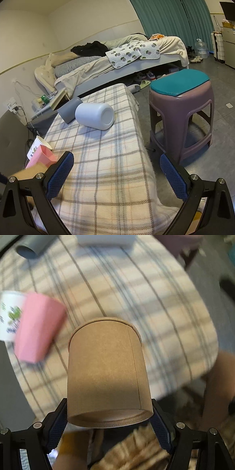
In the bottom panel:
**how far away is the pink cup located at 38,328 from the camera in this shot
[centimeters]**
Maybe 13.7 centimeters.

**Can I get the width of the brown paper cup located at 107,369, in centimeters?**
The brown paper cup located at 107,369: about 6.7 centimeters.

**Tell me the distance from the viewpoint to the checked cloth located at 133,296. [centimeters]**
It's about 16.7 centimeters away.

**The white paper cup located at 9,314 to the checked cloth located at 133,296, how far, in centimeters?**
That's roughly 19.6 centimeters.

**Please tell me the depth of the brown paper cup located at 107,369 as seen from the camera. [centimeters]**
8.8 centimeters.

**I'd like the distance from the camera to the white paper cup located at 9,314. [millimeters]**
The depth is 133 millimeters.

